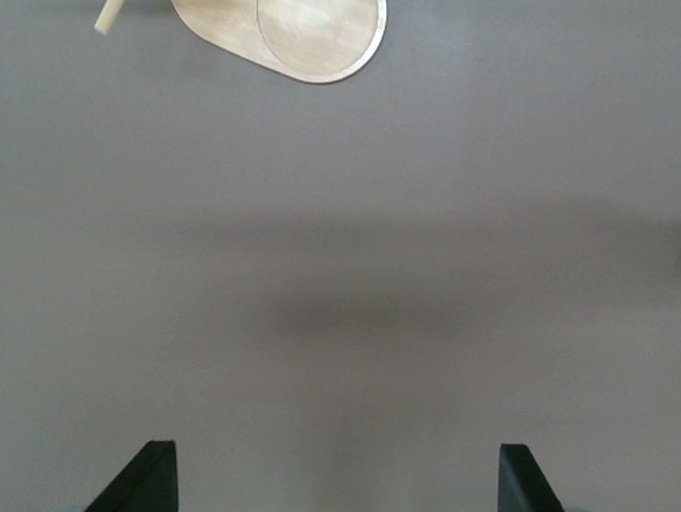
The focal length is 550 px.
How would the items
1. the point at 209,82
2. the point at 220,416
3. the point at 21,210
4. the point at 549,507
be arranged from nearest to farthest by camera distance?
the point at 549,507, the point at 209,82, the point at 21,210, the point at 220,416

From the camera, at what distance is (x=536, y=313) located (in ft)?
2.004

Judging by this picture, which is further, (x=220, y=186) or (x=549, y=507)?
(x=220, y=186)

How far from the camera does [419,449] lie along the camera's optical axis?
666mm

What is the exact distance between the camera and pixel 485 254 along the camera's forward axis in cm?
59.5

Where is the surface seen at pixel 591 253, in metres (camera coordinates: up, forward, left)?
(0.003, 0.588, -0.278)

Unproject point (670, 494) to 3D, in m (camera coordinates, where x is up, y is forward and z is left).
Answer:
(-0.302, 0.667, -0.418)

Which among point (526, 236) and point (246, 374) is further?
point (246, 374)

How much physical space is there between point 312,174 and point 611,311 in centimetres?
37.1

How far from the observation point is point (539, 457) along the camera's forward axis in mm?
661

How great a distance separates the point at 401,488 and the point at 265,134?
0.457m

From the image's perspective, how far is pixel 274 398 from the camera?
2.153 ft

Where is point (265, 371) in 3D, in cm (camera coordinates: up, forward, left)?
(-13.5, 64.7, 8.6)

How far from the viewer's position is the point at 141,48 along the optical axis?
556 mm

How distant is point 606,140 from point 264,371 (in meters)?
0.458

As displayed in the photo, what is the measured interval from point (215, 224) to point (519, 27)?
0.377m

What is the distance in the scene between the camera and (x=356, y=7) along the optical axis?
1.747 ft

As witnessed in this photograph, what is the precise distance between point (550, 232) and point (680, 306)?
181 mm

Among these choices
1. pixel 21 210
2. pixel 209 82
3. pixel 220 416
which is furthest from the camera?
pixel 220 416

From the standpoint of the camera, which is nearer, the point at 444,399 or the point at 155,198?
the point at 155,198

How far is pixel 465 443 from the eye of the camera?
2.167 feet

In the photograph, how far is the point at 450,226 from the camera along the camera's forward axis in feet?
1.930

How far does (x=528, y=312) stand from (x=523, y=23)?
30.9cm
